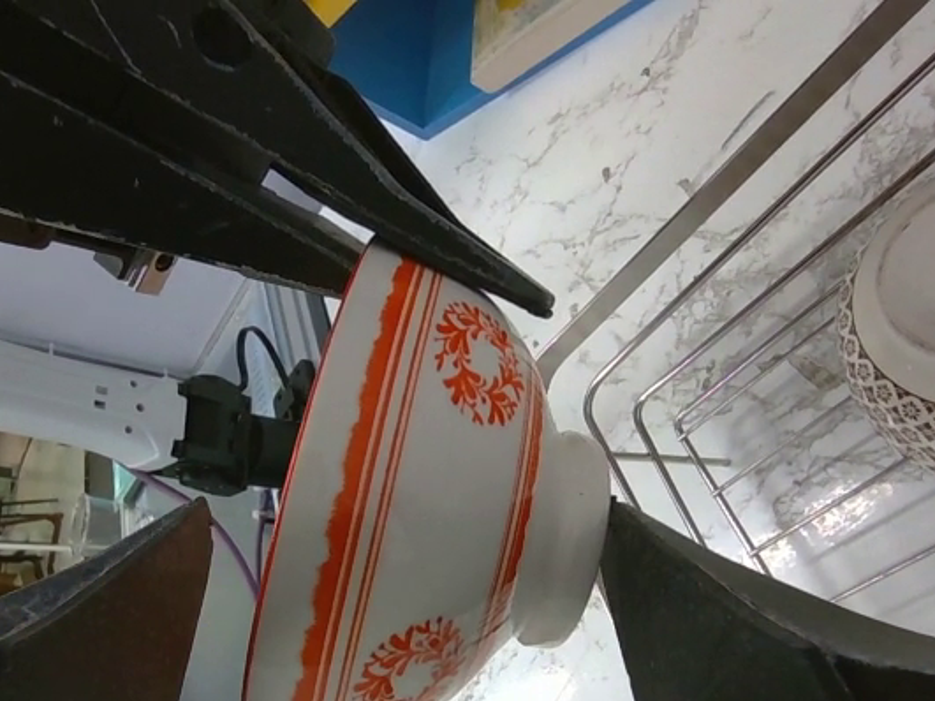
- How far do the arm's fingertips sit from the red-orange floral bowl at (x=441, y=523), in inches? Format: JSON
- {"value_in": 1.6}
